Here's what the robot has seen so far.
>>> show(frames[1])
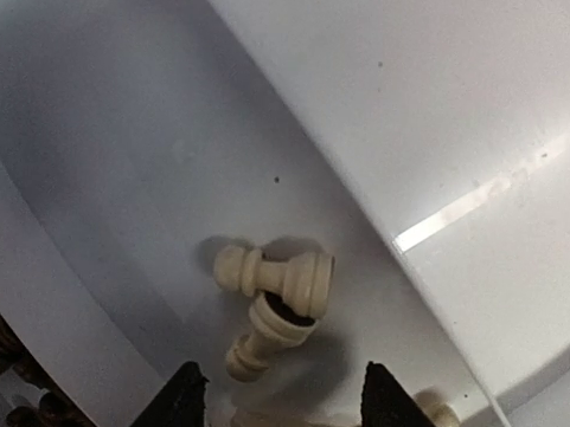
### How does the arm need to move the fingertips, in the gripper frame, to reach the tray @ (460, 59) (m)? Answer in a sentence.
Travel 0.042 m to the right, 0.077 m up and 0.029 m forward.

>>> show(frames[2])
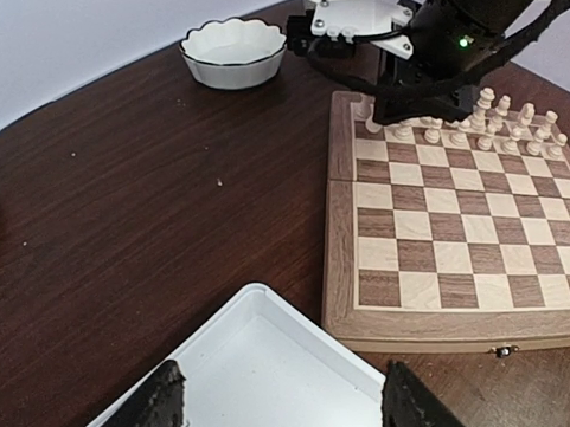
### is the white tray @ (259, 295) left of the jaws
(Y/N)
Y

